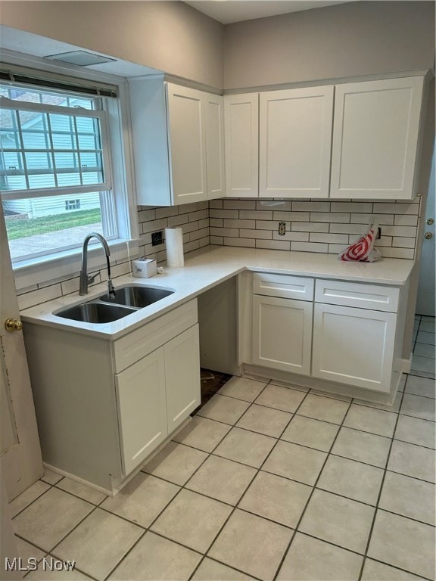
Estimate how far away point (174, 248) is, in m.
3.021
